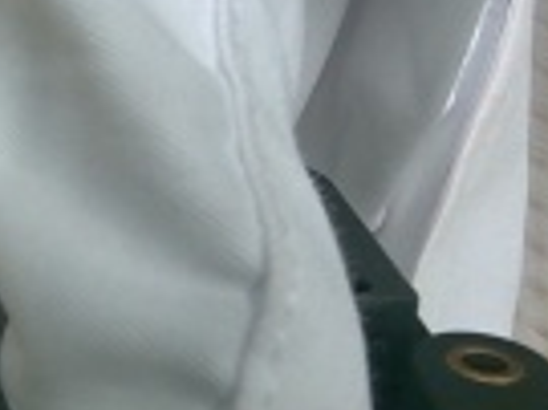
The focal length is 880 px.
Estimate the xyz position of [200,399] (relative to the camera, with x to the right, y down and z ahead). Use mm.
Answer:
(-6, 15, 67)

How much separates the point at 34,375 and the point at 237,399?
0.018 metres

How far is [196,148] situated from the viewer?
0.072 metres

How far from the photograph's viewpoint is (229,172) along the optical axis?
0.237 feet

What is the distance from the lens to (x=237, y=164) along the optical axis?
73 millimetres

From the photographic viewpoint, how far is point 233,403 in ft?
0.220

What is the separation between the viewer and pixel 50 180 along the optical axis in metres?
0.074

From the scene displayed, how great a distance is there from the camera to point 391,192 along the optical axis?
0.123m

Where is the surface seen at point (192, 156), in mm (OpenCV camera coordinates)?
(-7, -4, 72)

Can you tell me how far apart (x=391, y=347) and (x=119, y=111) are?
0.111 feet

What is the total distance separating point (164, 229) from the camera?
2.83 inches

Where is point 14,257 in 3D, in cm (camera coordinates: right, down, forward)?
(-2.3, 0.5, 7.4)

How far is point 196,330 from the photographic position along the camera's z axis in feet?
0.226

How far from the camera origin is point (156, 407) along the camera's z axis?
0.223 feet
